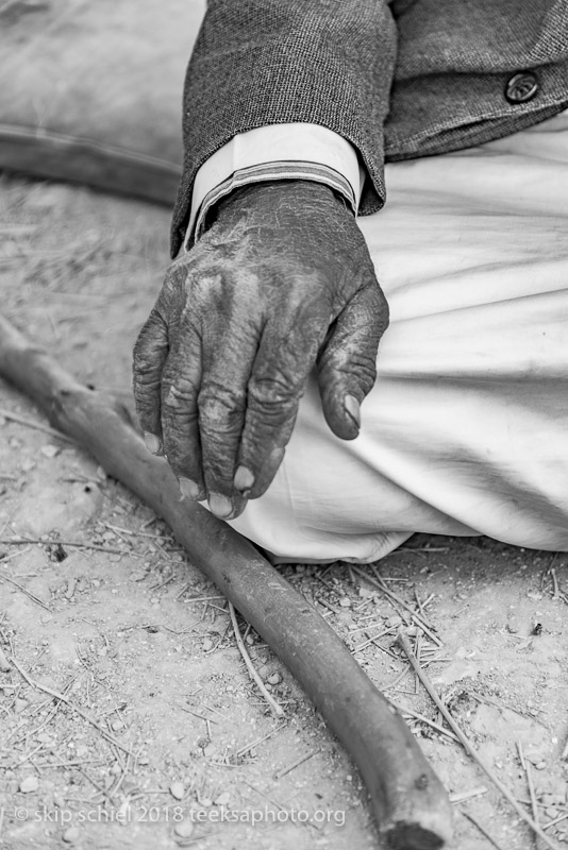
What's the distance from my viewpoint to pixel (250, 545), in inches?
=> 30.2 inches.
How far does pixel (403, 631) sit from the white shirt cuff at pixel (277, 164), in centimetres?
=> 26.4 centimetres.
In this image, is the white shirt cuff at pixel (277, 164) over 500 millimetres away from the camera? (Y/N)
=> Y.
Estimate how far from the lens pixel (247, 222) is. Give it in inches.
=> 27.6 inches.
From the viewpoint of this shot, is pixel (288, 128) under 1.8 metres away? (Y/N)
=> Y.
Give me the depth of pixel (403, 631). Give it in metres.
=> 0.759 metres.
